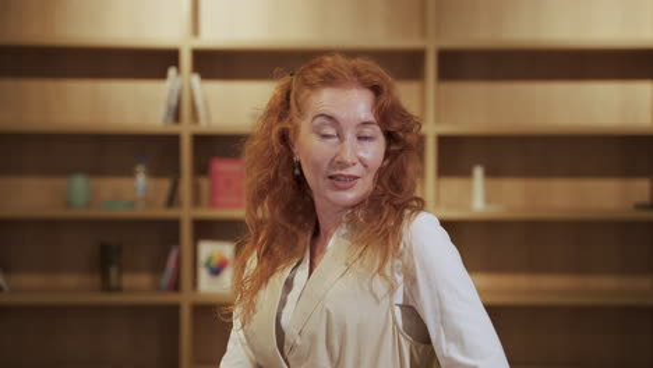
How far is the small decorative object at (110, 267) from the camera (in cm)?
329.1
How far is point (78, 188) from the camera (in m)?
3.314
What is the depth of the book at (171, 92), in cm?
317.0
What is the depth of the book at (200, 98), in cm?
319.3
